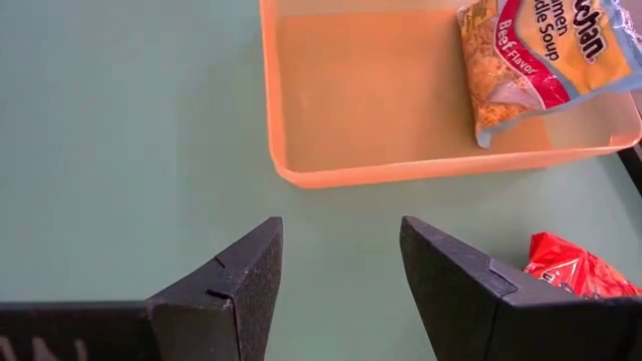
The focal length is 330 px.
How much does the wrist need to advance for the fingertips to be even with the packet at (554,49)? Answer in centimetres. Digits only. 15.5
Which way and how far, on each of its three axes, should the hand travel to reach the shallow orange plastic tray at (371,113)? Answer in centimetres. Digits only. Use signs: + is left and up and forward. (-3.4, 1.0, 19.2)
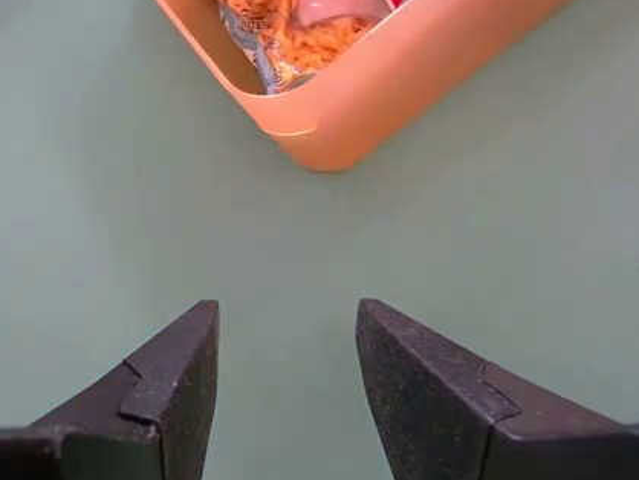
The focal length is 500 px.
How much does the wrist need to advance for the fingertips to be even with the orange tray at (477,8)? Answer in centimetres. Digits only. 6.6
